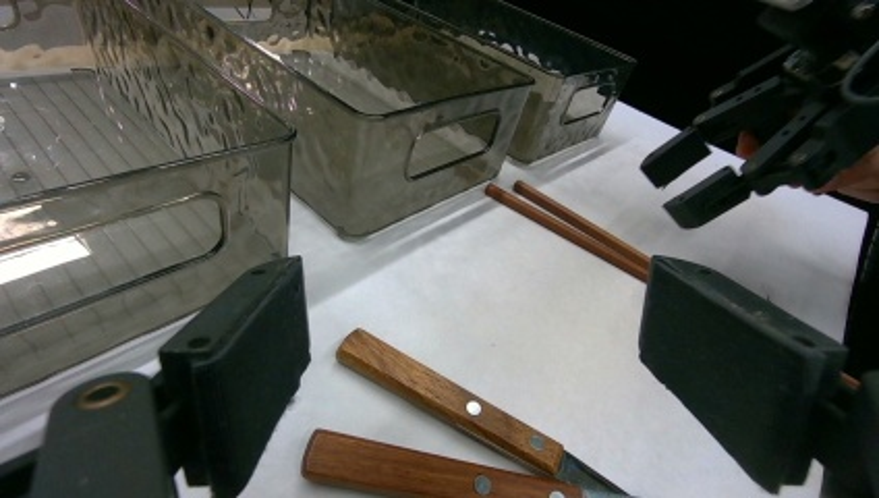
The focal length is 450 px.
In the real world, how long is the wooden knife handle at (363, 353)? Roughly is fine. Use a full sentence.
In real life, the wooden knife handle at (363, 353) is about 10 cm long.
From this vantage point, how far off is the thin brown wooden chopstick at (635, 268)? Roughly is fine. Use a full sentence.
The thin brown wooden chopstick at (635, 268) has a depth from the camera of 29 cm.
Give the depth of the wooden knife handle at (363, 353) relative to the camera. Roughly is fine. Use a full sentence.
In this image, the depth of the wooden knife handle at (363, 353) is roughly 19 cm.
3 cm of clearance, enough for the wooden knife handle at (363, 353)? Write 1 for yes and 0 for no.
1
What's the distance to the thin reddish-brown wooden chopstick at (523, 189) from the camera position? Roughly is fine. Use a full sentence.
The thin reddish-brown wooden chopstick at (523, 189) has a depth from the camera of 33 cm.
